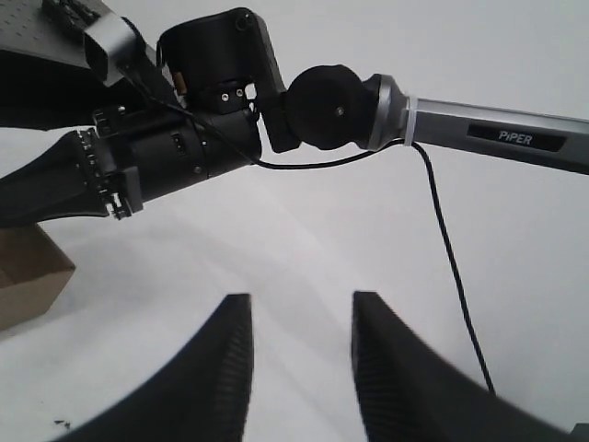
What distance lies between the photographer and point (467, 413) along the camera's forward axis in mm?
65

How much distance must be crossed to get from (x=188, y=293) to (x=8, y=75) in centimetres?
32.9

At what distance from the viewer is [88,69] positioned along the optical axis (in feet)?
2.02

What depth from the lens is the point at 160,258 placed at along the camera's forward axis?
486mm

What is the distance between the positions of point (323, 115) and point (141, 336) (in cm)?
24.0

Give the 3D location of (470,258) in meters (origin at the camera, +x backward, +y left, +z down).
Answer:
(-0.712, -0.274, 0.088)

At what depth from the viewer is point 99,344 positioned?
35.4 centimetres

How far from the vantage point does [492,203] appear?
0.69 m

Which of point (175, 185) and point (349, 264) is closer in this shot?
point (175, 185)

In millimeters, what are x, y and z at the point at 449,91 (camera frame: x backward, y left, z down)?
(-703, -237, -169)

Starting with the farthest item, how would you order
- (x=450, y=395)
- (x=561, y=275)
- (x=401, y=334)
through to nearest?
(x=561, y=275) > (x=401, y=334) > (x=450, y=395)

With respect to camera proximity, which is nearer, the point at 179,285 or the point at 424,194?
the point at 179,285

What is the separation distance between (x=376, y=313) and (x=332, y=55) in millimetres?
717

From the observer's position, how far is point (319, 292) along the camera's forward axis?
2.184 feet

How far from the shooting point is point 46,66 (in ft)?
1.84

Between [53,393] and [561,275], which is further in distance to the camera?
[561,275]

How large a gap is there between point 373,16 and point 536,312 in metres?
0.52

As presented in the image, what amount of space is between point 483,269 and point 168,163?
0.58 metres

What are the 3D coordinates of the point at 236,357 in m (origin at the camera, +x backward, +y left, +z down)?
(-0.094, 0.012, 0.032)

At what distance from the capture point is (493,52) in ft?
2.22

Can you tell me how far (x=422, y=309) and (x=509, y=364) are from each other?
0.484ft

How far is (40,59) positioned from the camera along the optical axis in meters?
0.55

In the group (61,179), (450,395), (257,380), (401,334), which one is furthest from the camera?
(257,380)
